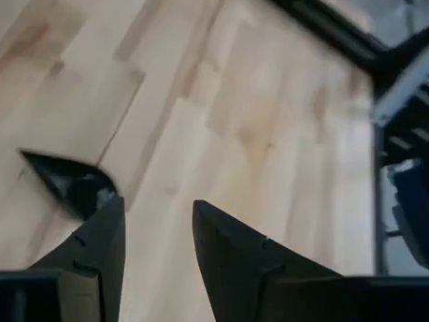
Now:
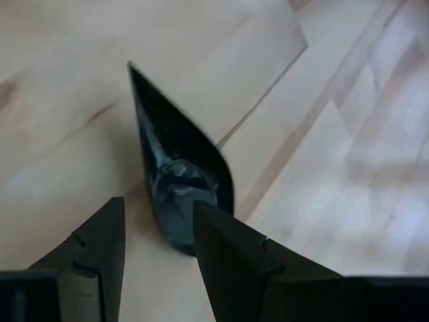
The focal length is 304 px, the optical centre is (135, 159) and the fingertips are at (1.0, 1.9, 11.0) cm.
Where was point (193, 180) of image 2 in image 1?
[89, 183]
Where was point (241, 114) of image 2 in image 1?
[108, 137]
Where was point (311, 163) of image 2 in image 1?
[176, 140]
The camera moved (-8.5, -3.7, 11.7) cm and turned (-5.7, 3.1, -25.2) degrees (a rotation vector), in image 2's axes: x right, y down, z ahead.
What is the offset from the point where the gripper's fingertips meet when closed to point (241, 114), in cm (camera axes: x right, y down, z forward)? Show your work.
Same point in image 1: (108, 137)
Lens distortion: small
Without the rotation = (108, 137) rotated by (5.7, -3.1, 25.2) degrees = (110, 94)
Parallax in x = 110 - 241 = -131 px
Pixels from centre = 110 - 135 = -25 px
Depth = (focal length * move right - pixels from centre * move ahead) / parallax = (304 * (-8.5) - (-25) * 11.7) / (-131) = (-2584 - (-292.5)) / (-131) = -2291.5 / (-131) = 17.5 cm
Right of the camera = (x - centre x) * depth / focal length = (241 - 135) * 17.5 / 304 = 6.1 cm
Down from the camera = (y - centre y) * depth / focal length = (114 - 159) * 17.5 / 304 = -2.6 cm
Offset = (right, down, depth) - fingertips = (6.1, -2.6, 17.5) - (1.0, 1.9, 11.0) = (5.1, -4.5, 6.5) cm
Between the fingers? no
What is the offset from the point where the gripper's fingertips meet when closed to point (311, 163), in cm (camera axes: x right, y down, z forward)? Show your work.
Same point in image 1: (176, 140)
Lens distortion: small
Without the rotation = (176, 140) rotated by (5.7, -3.1, 25.2) degrees = (171, 126)
Parallax in x = 171 - 311 = -140 px
Pixels from centre = 171 - 135 = 36 px
Depth = (focal length * move right - pixels from centre * move ahead) / parallax = (304 * (-8.5) - 36 * 11.7) / (-140) = (-2584 - 421.2) / (-140) = -3005.2 / (-140) = 21.5 cm
Right of the camera: about 12.7 cm
Down from the camera: about 0.3 cm
Offset = (right, down, depth) - fingertips = (12.7, 0.3, 21.5) - (1.0, 1.9, 11.0) = (11.7, -1.6, 10.5) cm
Between the fingers? no
